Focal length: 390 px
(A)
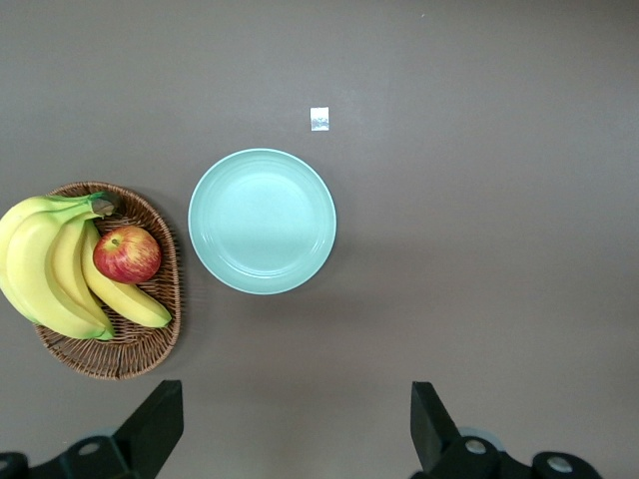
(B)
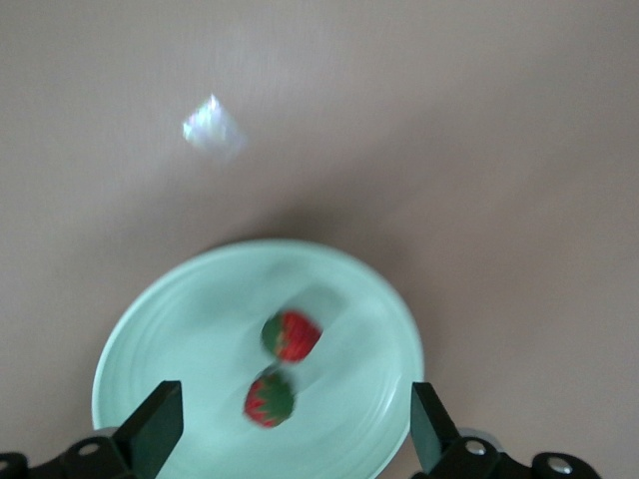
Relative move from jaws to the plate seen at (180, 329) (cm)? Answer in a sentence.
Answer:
The three-part move needed to put the fingertips on the plate seen at (180, 329) is 7.4cm to the left, 0.5cm up and 6.5cm forward.
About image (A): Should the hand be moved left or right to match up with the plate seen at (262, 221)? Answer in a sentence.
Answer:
To grasp the plate seen at (262, 221), the jaws have to slide left.
